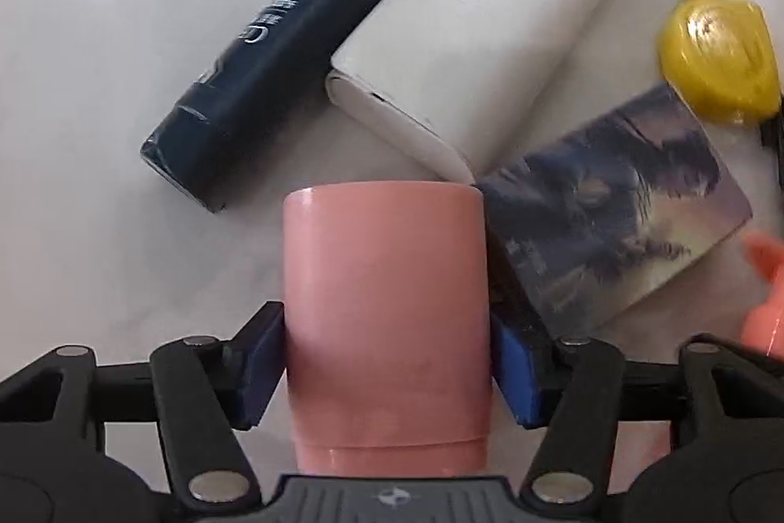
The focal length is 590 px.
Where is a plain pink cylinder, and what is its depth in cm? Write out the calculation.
Location: (383, 282)
Edges: (287, 334), (489, 326)
Size in pixels = √((489 - 287)² + (334 - 326)²) = 202 px
Real size ≈ 4.6 cm
Depth = focal length × real size / size in pixels = 590 × 4.6 / 202 = 13.4 cm
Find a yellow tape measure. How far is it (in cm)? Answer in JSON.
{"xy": [720, 59], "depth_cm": 19.4}
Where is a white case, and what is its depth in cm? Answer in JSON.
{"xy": [493, 8], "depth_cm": 18.6}
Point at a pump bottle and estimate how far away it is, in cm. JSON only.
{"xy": [782, 290], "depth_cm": 15.7}
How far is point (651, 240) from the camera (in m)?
0.167
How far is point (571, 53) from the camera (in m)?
0.216
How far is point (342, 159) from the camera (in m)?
0.200
